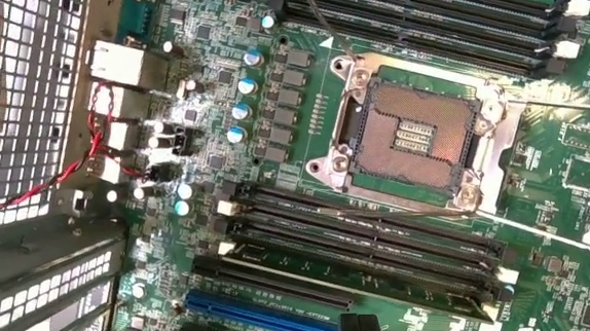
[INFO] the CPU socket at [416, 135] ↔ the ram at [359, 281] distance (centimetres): 8.2
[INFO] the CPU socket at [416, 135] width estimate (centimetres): 5.8
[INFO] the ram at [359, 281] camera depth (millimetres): 205
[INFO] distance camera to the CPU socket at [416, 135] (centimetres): 21.6
